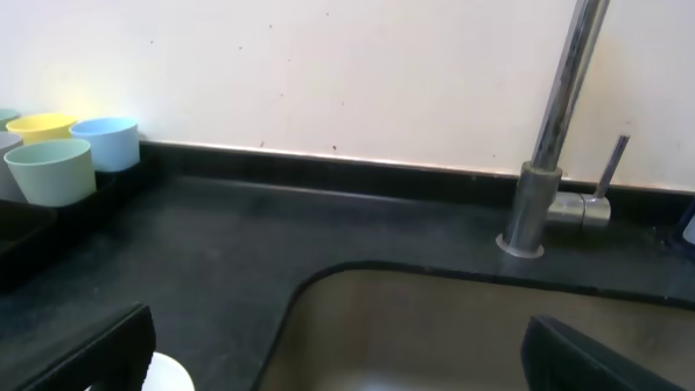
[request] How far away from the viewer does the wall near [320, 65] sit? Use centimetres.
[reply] 45.9 centimetres or so.
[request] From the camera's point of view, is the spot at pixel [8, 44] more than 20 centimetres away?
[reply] Yes.
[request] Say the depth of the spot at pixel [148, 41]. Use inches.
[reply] I'd say 18.7 inches.
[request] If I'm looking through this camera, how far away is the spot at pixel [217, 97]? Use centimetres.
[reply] The spot at pixel [217, 97] sits about 49.4 centimetres away.
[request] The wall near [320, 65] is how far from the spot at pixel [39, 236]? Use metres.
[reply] Looks like 0.337 metres.
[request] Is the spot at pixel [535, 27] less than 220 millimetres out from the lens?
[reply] No.
